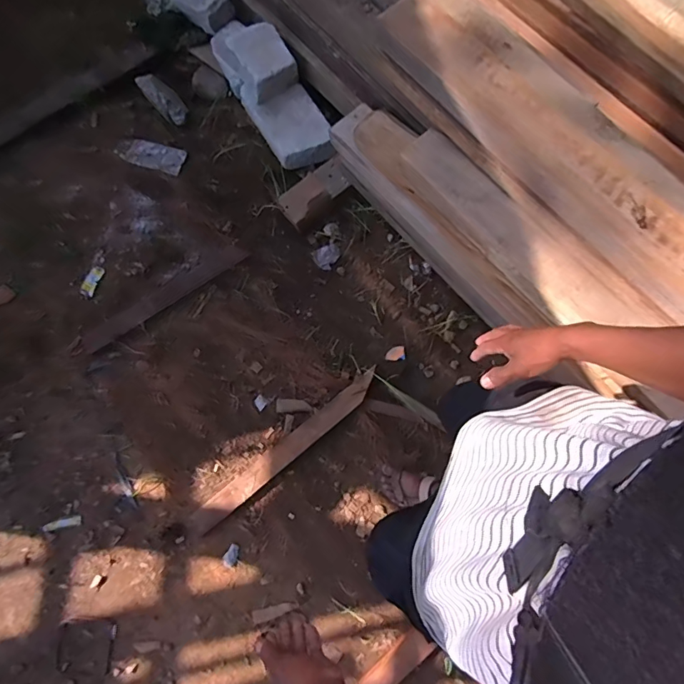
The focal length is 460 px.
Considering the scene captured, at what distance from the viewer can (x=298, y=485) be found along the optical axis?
4.420ft

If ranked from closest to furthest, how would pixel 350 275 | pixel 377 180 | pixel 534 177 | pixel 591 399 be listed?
pixel 591 399 < pixel 534 177 < pixel 377 180 < pixel 350 275

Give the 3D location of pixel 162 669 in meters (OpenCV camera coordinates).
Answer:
(-0.491, 0.895, 1.252)

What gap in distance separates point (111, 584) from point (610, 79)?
1952mm

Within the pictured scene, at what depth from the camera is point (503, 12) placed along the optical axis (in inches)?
52.66

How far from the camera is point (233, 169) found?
1564 millimetres

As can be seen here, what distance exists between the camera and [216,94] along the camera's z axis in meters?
1.640

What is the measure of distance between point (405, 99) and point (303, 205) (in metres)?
0.432

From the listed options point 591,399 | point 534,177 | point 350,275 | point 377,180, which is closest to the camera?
point 591,399

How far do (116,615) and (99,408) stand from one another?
58.5 centimetres

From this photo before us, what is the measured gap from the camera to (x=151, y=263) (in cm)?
150.3

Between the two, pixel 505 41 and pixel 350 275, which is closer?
pixel 505 41

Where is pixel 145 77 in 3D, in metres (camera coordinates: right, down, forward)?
(-0.660, -0.888, 1.537)

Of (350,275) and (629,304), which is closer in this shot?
(629,304)

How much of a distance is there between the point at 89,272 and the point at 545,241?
1.379m

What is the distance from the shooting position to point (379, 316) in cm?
144.3

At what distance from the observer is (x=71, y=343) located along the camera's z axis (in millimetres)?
1438

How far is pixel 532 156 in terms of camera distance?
3.291ft

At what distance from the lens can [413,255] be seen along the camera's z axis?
1.481 meters

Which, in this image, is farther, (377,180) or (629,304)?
(377,180)

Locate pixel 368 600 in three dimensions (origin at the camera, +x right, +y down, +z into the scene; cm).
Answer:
(7.3, 70.8, 125.6)

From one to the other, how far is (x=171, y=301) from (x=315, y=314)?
464mm

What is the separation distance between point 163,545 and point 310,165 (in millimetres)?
1278
